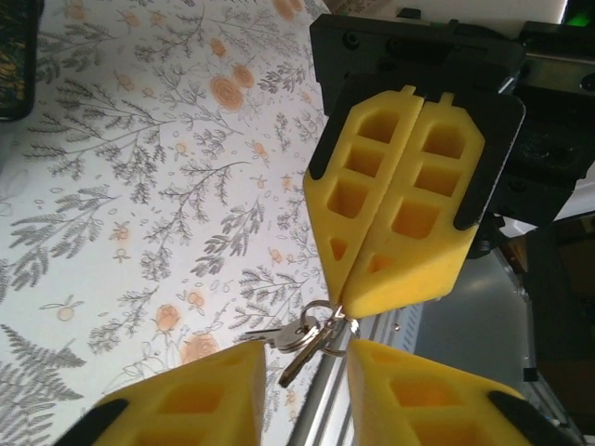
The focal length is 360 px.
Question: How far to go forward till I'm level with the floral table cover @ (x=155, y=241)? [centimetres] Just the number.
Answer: 17.4

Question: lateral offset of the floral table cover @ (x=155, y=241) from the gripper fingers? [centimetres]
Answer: left by 11.4

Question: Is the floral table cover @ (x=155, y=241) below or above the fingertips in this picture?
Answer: above

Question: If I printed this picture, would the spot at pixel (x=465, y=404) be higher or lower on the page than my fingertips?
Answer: lower

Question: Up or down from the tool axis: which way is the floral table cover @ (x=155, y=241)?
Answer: down

